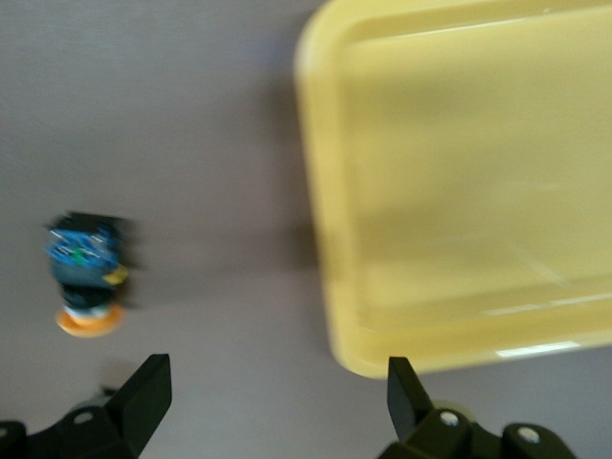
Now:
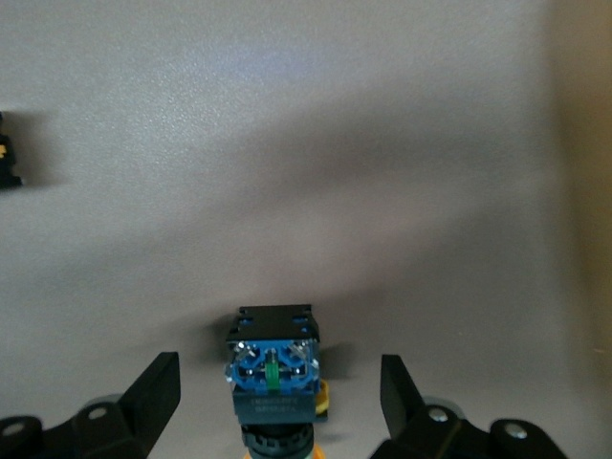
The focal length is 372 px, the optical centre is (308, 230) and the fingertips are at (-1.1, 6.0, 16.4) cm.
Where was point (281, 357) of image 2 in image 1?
[86, 245]
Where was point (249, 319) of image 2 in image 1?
[70, 220]
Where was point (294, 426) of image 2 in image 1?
[94, 289]
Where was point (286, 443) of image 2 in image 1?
[88, 298]
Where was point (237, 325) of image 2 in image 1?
[61, 222]
